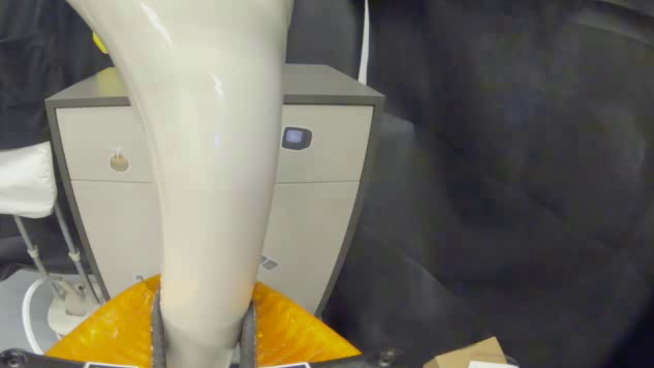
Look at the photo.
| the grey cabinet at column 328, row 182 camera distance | 58.9 centimeters. |
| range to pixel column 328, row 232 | 65.9 centimeters. |
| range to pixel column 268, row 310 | 11.5 centimeters. |
